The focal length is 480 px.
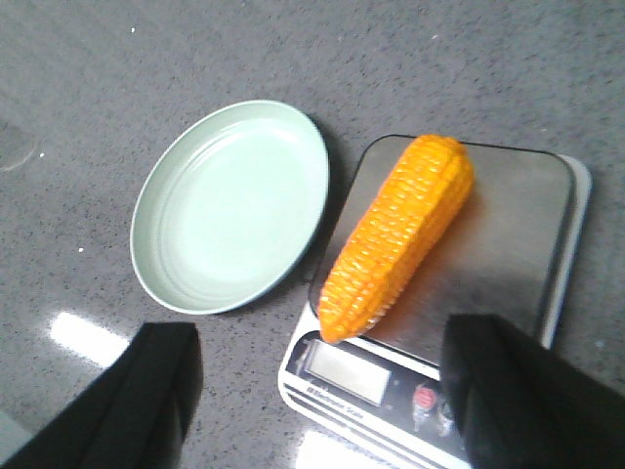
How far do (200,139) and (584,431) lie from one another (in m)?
0.433

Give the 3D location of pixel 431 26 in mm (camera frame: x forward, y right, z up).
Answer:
(424, 107, 172)

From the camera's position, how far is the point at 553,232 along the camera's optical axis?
269 mm

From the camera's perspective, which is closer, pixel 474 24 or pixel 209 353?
pixel 209 353

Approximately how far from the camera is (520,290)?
0.264 metres

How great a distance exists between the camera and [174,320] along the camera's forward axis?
0.407 meters

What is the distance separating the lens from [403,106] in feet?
1.303

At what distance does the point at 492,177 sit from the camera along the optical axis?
0.298 meters

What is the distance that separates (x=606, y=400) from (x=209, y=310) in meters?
0.308

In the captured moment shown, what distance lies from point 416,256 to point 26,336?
413 millimetres

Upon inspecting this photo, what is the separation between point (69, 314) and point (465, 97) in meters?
0.410

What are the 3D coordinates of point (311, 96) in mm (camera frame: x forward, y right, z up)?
(451, 2, 119)

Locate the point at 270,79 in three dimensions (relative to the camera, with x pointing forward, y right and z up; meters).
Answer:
(0.487, -0.039, 0.145)

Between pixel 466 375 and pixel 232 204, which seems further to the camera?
pixel 232 204

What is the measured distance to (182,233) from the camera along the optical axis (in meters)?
0.441

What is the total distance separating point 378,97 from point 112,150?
1.051 feet

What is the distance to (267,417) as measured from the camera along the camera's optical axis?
0.336 metres

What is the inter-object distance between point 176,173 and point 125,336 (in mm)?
157

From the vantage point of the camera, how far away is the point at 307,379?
0.313m

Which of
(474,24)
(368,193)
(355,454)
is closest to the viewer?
(355,454)

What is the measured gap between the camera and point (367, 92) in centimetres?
42.1

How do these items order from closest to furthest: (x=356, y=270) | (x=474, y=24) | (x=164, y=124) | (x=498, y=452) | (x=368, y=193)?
(x=498, y=452)
(x=356, y=270)
(x=368, y=193)
(x=474, y=24)
(x=164, y=124)

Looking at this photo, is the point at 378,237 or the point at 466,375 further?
the point at 378,237
